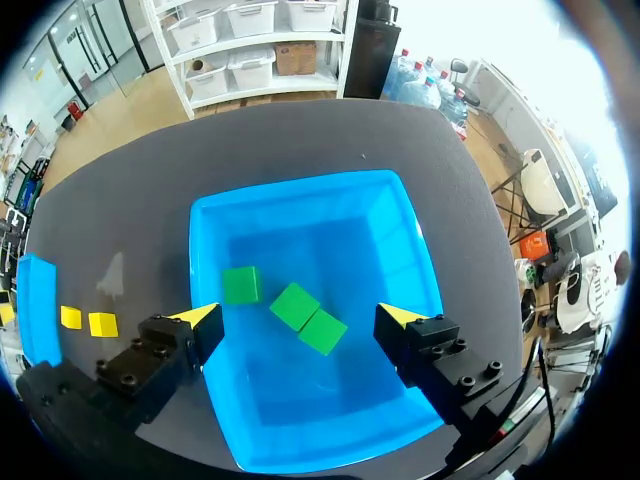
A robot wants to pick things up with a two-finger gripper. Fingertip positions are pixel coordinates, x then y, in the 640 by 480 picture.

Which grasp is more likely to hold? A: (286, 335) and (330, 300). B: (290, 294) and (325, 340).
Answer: A

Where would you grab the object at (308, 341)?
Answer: [[288, 338], [327, 296]]

